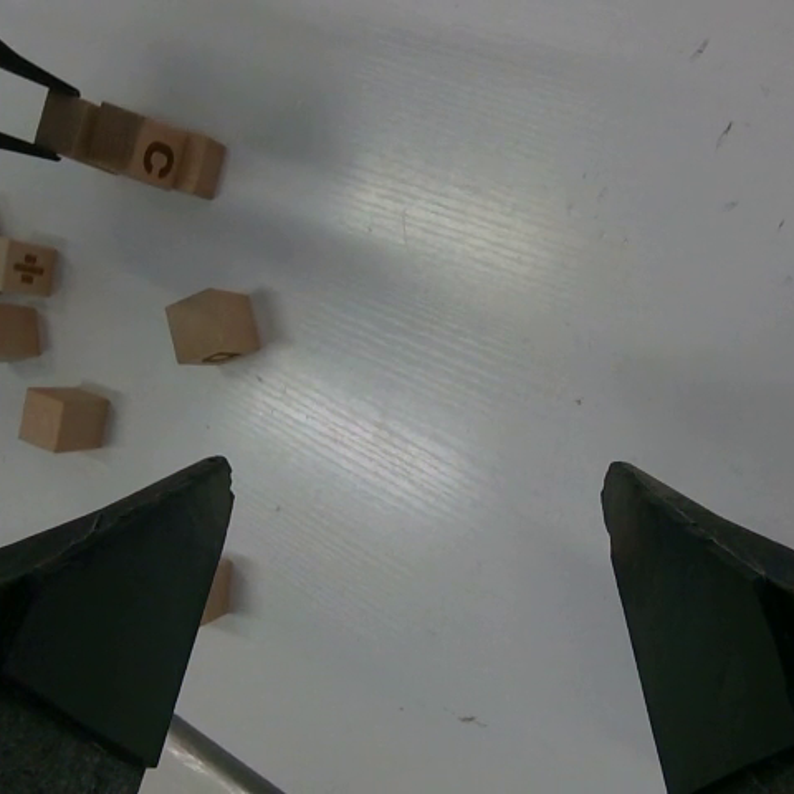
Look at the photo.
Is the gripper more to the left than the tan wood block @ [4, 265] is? No
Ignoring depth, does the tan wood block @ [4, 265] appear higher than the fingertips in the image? Yes
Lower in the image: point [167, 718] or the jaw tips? Point [167, 718]
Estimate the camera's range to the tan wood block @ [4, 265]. 35.8 cm
